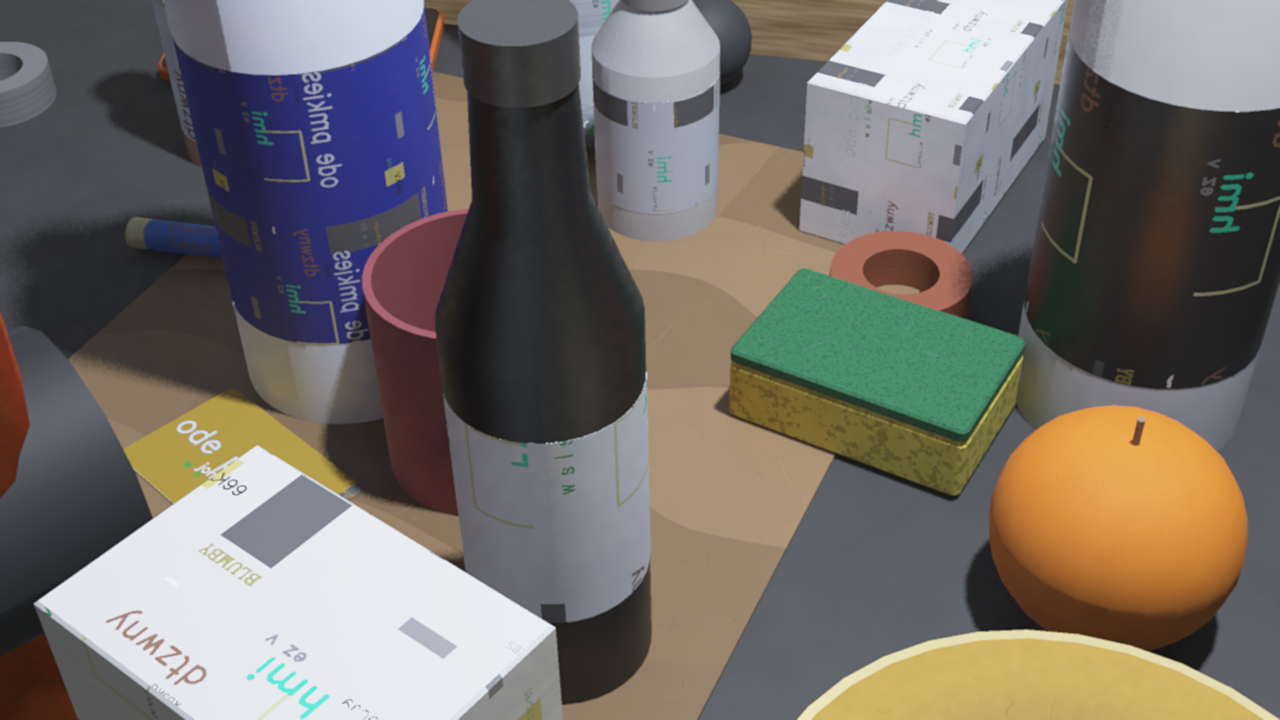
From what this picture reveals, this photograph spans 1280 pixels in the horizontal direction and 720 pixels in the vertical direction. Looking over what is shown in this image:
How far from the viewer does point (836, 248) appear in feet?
2.34

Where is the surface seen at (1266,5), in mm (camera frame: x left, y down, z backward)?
(-188, -106, -481)

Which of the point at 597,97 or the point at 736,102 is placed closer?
the point at 597,97

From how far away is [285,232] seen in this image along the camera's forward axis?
0.57 metres

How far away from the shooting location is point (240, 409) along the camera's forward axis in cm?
63.7

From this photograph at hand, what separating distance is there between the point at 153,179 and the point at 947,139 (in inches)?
14.87

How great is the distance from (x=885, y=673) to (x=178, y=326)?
1.187ft

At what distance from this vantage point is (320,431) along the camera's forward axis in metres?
0.63

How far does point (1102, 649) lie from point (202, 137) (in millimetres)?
346

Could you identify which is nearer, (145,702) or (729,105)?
(145,702)

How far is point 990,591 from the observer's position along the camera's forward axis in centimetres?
55.8

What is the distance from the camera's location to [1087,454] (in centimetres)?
50.4

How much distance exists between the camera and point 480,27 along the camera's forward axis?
39.4 centimetres

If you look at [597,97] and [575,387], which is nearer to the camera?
[575,387]

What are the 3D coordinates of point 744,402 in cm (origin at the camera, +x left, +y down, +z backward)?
(-4.0, 1.6, -61.9)

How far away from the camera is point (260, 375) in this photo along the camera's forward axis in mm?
632
